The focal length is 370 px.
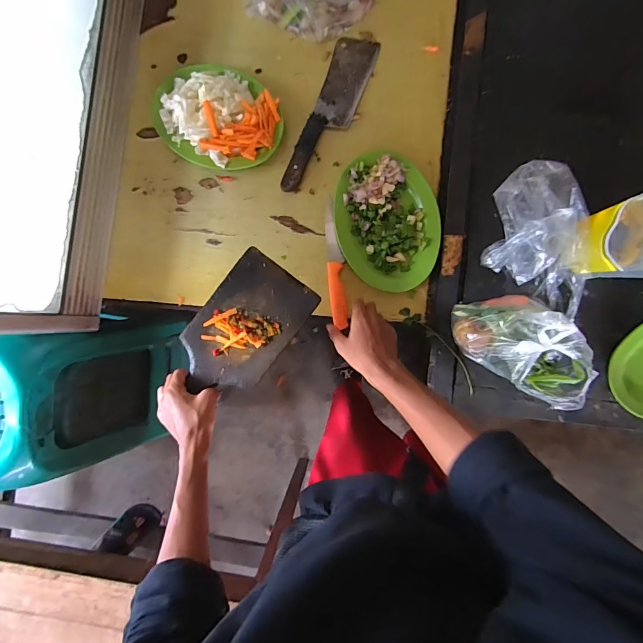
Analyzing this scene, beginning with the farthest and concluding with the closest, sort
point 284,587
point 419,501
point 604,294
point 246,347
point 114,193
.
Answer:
point 114,193 > point 604,294 > point 246,347 > point 419,501 > point 284,587

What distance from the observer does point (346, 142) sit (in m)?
0.689

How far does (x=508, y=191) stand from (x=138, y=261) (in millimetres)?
670

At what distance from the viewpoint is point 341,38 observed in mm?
703

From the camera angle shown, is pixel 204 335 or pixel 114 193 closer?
pixel 204 335

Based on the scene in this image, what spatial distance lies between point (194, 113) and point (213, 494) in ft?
4.732

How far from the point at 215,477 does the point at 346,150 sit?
1.428m

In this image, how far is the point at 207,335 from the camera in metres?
0.572

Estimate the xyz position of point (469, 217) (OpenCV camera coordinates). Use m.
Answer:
(0.260, -0.183, 0.654)

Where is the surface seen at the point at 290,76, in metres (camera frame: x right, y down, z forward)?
(-0.059, -0.462, 0.703)

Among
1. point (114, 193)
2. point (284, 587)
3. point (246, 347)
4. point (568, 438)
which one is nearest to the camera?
point (284, 587)

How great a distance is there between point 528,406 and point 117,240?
82.0 centimetres

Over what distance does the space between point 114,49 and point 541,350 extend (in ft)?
2.919

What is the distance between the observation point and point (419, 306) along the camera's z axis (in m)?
0.674

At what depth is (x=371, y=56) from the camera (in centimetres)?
69.9

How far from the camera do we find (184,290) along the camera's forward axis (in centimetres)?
71.6

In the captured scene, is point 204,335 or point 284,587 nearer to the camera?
point 284,587

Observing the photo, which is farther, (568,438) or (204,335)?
(568,438)

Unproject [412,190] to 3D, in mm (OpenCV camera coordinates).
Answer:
(163, -235, 668)

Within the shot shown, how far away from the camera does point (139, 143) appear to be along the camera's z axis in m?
0.727

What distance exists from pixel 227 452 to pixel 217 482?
133 mm

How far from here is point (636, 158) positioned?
642 mm

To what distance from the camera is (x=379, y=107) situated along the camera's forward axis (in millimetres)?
688
